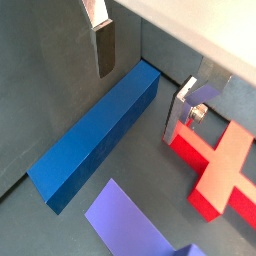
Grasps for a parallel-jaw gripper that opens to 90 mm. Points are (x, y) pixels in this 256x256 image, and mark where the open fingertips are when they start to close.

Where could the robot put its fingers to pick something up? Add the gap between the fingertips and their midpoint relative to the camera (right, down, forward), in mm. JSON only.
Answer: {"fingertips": [[76, 120], [123, 162]], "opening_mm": 86, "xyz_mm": [-37, 11, 217]}

